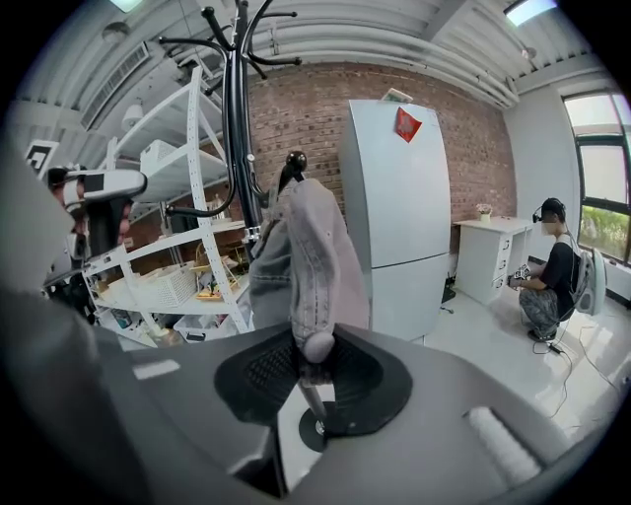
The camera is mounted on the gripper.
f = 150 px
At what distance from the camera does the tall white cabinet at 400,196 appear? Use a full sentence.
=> Looking through the camera, the tall white cabinet at 400,196 is about 62.2 cm away.
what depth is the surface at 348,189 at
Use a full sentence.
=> From the lens, the surface at 348,189 is about 93.1 cm away.
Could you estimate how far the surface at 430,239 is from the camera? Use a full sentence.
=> The z-distance from the camera to the surface at 430,239 is 67.5 cm.
